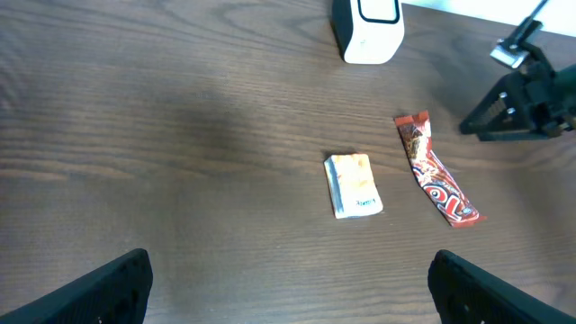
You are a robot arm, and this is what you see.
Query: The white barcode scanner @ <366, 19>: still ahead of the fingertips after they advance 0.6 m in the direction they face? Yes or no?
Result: no
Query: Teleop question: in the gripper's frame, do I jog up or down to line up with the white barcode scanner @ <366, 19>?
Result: It's up.
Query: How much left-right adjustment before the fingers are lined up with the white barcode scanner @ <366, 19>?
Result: 0.107 m right, approximately.
